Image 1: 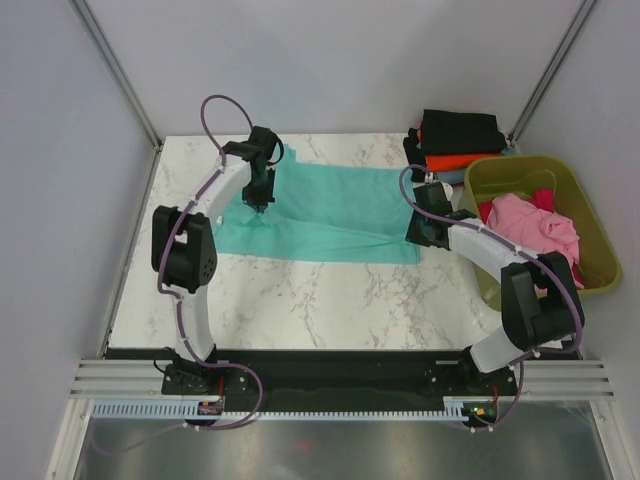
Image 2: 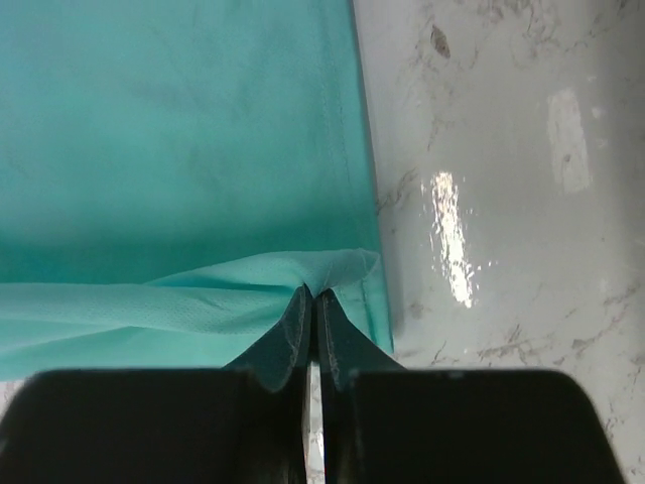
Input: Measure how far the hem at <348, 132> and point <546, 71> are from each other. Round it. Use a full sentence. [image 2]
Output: The 3D distance between the hem at <348, 132> and point <546, 71> comes to 3 in.
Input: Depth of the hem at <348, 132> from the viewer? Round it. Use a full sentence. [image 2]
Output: The z-distance from the camera to the hem at <348, 132> is 7 in.
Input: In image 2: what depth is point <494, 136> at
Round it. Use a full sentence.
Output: The camera sees point <494, 136> at a depth of 7 in.
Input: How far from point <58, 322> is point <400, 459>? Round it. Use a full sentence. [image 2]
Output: The segment joining point <400, 459> and point <58, 322> has a length of 9 in.
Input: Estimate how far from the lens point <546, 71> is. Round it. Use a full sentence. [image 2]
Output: Point <546, 71> appears at a camera distance of 6 in.
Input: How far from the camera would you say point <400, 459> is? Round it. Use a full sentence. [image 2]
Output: Relative to the camera, point <400, 459> sits at a depth of 1 in.
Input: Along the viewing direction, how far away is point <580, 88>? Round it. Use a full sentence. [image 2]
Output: Looking through the camera, point <580, 88> is about 6 in away.
